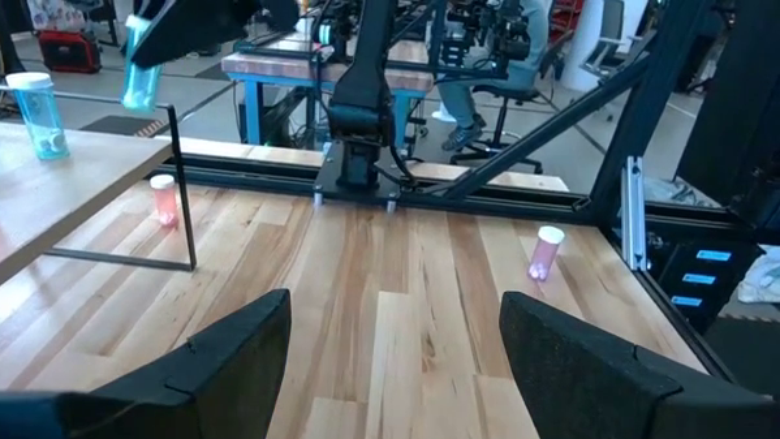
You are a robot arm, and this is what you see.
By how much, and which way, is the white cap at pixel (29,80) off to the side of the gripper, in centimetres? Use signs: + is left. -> +26.2
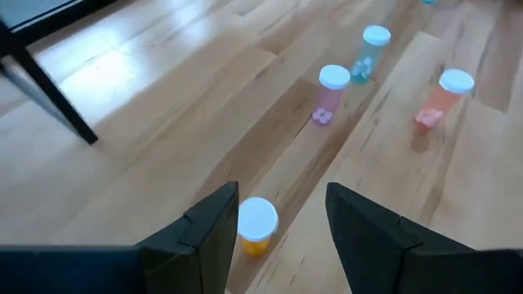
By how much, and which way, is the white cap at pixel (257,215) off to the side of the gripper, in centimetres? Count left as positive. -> +1.4
